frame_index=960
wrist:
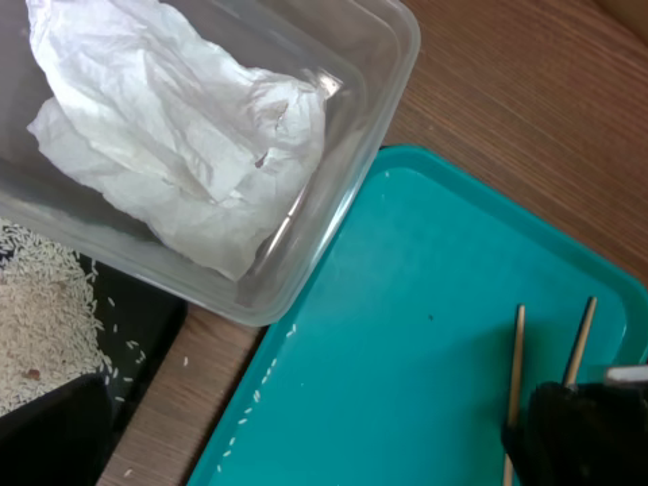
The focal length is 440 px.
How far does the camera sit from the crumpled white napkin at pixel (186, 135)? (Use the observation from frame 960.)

Relative to the camera, the crumpled white napkin at pixel (186, 135) sits at a depth of 249 millimeters.

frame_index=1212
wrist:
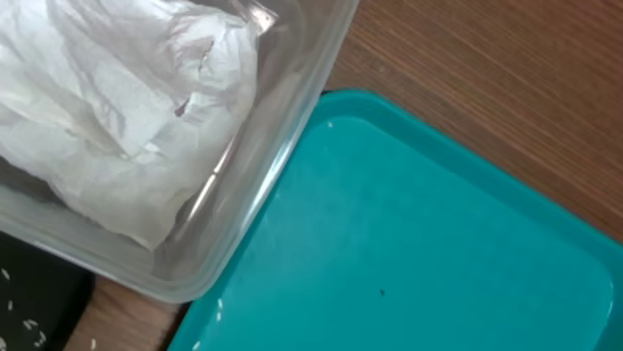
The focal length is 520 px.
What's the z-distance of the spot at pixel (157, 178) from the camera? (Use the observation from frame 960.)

The distance from the camera to the spot at pixel (157, 178) is 285 millimeters.

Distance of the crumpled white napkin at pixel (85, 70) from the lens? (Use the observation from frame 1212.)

Looking through the camera, the crumpled white napkin at pixel (85, 70) is about 242 millimeters away.

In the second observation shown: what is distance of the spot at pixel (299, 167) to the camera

The spot at pixel (299, 167) sits 338 millimeters from the camera.

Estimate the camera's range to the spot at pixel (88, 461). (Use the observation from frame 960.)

The depth of the spot at pixel (88, 461) is 87 millimeters.

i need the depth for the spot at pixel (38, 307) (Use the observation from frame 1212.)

The spot at pixel (38, 307) sits 286 millimeters from the camera.

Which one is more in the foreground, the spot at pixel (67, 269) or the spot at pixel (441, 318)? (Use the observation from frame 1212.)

Of the spot at pixel (67, 269) and the spot at pixel (441, 318), the shallower in depth is the spot at pixel (67, 269).

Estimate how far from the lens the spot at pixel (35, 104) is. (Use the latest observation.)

As far as I can tell, the spot at pixel (35, 104) is 265 millimeters from the camera.

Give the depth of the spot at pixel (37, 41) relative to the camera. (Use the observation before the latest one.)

The spot at pixel (37, 41) appears at a camera distance of 248 millimeters.

